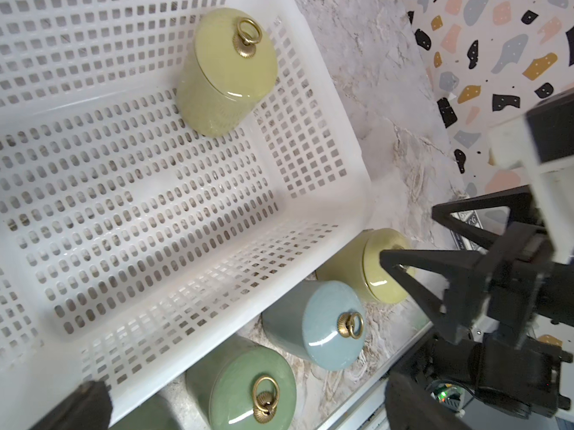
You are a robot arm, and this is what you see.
Question: so is the basket at (68, 242) left of the tool tip or what
Write 1 for yes and 0 for no.
Answer: 1

Question: How much approach distance remains between the fingertips and the basket at (68, 242), in cm?
Answer: 16.7 centimeters

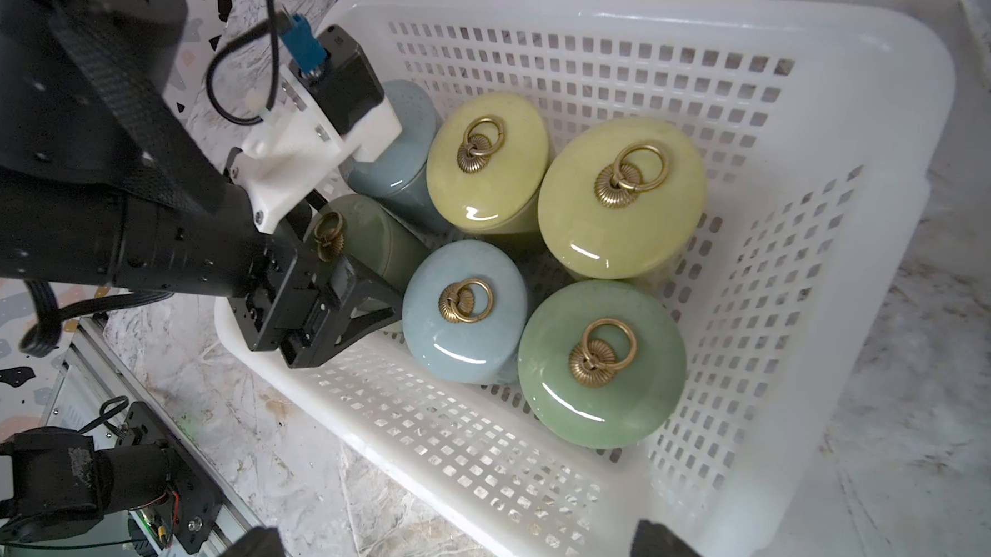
Question: so is the yellow canister at (624, 188) left of the tool tip or what
Write 1 for yes and 0 for no.
Answer: 0

Question: How much approach distance remains between the fingertips and the yellow canister at (624, 188), in cm?
Answer: 12.8 centimeters

